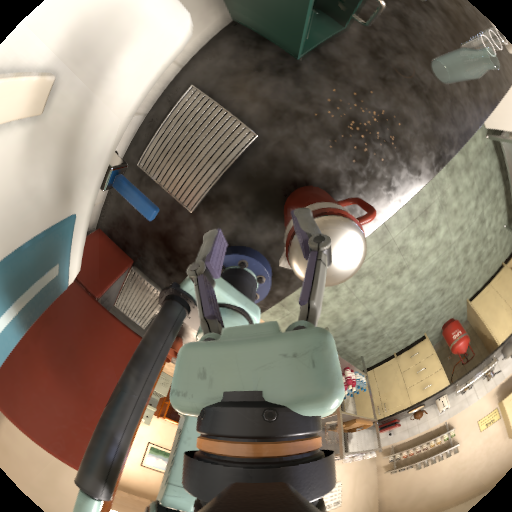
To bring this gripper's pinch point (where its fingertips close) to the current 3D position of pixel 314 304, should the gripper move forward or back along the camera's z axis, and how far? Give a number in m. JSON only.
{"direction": "back", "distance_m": 0.055}

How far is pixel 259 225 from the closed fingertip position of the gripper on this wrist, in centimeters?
35.8

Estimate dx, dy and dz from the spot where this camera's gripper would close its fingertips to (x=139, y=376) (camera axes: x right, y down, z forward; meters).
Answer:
(-0.167, 0.183, 0.086)

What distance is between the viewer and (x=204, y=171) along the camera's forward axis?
41.2 cm

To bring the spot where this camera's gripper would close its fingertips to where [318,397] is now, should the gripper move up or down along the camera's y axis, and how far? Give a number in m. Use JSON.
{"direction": "down", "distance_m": 0.046}

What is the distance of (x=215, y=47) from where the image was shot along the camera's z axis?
0.267 metres

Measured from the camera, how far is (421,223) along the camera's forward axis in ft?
3.958

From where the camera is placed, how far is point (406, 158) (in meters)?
0.345

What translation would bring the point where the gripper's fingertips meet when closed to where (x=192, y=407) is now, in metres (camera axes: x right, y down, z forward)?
(-0.020, 0.056, -0.084)

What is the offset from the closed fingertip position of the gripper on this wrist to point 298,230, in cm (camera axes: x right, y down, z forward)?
(2.3, -0.3, -1.6)

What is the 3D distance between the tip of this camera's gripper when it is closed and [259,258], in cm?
36.5

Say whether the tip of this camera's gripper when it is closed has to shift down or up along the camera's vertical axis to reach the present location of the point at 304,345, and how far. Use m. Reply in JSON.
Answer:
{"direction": "down", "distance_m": 0.036}

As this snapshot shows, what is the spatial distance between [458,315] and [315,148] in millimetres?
3121

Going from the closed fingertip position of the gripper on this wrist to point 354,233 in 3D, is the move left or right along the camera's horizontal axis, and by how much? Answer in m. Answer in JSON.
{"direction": "right", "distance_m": 0.127}

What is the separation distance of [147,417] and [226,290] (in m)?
3.836

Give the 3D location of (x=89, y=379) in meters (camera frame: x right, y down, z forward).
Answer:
(-0.371, 0.275, 0.273)

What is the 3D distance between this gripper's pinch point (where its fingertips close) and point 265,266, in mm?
367

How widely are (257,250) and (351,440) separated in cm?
256.7

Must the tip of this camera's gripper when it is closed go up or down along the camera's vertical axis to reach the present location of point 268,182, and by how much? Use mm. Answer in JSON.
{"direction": "up", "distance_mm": 153}

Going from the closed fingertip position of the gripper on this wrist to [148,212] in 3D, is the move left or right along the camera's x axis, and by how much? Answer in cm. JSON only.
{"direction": "left", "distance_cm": 10.8}
